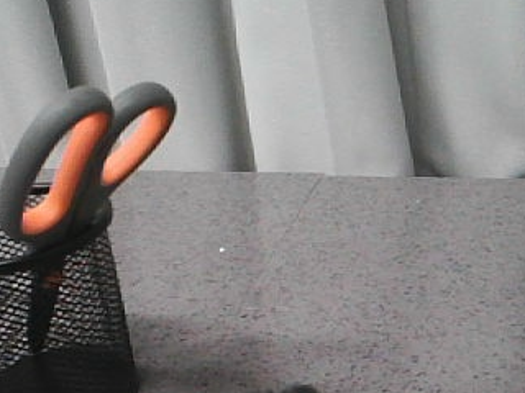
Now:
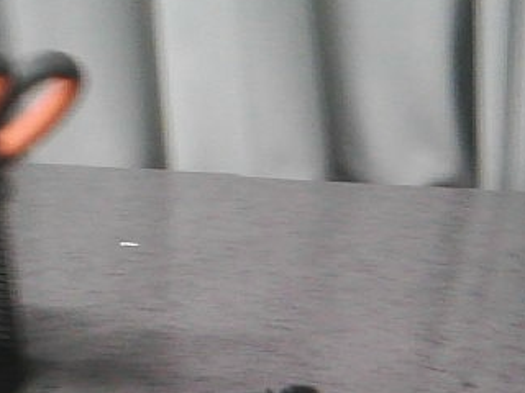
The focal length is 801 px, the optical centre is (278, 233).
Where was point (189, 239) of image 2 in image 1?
[281, 243]
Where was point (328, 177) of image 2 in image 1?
[413, 173]
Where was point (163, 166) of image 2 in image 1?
[249, 167]
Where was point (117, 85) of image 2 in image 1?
[202, 91]
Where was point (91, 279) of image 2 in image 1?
[189, 286]
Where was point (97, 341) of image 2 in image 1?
[202, 349]
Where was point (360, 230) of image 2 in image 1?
[450, 228]
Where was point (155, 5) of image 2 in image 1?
[236, 11]
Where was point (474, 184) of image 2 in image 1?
out of view
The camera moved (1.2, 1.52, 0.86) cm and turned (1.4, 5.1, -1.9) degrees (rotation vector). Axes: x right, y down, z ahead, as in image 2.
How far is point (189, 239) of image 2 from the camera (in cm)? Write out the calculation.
In image 1: (281, 243)
Lens distortion: small
Without the rotation = (281, 243) rotated by (-1.4, -5.1, 1.9) degrees = (209, 262)
Disparity in y = 262 - 239 = 23 px
Pixels from centre = 262 - 233 = 29 px
Depth = (focal length * move down - pixels from centre * move ahead) / disparity = (801 * 1.52 - 29 * 0.86) / 23 = (1217.52 - 24.94) / 23 = 1192.58 / 23 = 51.9 cm
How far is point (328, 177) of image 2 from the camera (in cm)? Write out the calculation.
In image 1: (413, 173)
Lens distortion: small
Without the rotation = (413, 173) rotated by (-1.4, -5.1, 1.9) degrees = (342, 196)
Disparity in y = 196 - 177 = 19 px
Pixels from centre = 196 - 233 = -37 px
Depth = (focal length * move down - pixels from centre * move ahead) / disparity = (801 * 1.52 - (-37) * 0.86) / 19 = (1217.52 - (-31.82)) / 19 = 1249.34 / 19 = 65.8 cm
